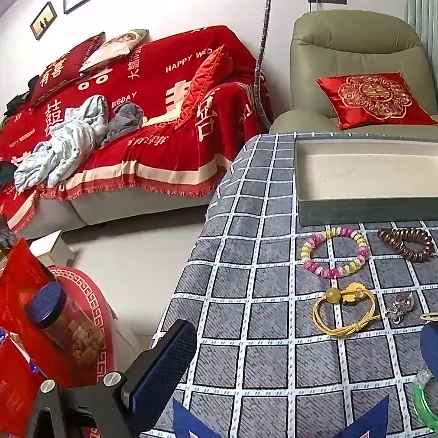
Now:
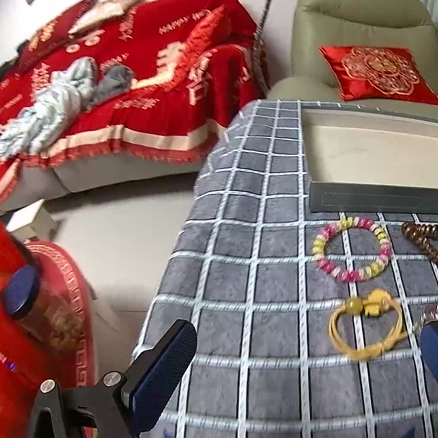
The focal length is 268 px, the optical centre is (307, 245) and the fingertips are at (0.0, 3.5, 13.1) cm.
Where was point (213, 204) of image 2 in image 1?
[221, 224]
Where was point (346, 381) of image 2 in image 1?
[326, 355]
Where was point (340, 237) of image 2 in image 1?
[325, 244]
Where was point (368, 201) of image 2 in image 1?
[351, 213]
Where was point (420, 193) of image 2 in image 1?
[398, 202]
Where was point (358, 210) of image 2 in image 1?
[342, 222]
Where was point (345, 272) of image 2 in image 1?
[326, 270]
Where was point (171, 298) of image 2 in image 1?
[185, 295]
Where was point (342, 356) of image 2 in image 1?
[323, 336]
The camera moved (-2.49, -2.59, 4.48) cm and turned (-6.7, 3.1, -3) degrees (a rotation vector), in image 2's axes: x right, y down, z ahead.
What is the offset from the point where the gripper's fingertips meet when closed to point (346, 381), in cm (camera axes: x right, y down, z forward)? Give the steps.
Match in image 1: (326, 355)
Lens distortion: too large to triangulate
Estimated depth ≈ 15.4 cm
Right of the camera ≈ 2.5 cm
Down from the camera ≈ 8.7 cm
From the fingertips = (right, down, depth) − fingertips = (2.5, 8.7, 15.4) − (0.0, 3.5, 13.1) = (2.5, 5.2, 2.3) cm
Between the fingers? no
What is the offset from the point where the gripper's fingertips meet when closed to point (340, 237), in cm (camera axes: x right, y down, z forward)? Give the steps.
Match in image 1: (325, 244)
Lens distortion: small
Corrected for the turn = (325, 244) rotated by (6.7, -3.1, 3) degrees = (311, 213)
Parallax in x = 311 − 340 = -29 px
Pixels from centre = 311 − 307 = 4 px
Depth = (focal length × move right − pixels from centre × move ahead) ÷ parallax = (268 × (-2.49) − 4 × 4.48) ÷ (-29) = (-667.32 − 17.92) ÷ (-29) = -685.24 ÷ (-29) = 23.6 cm
Right of the camera = (x − centre x) × depth ÷ focal length = (340 − 307) × 23.6 ÷ 268 = 2.9 cm
Down from the camera = (y − centre y) × depth ÷ focal length = (237 − 245) × 23.6 ÷ 268 = -0.7 cm
From the fingertips = (right, down, depth) − fingertips = (2.9, -0.7, 23.6) − (0.0, 3.5, 13.1) = (2.9, -4.2, 10.5) cm
Between the fingers? no
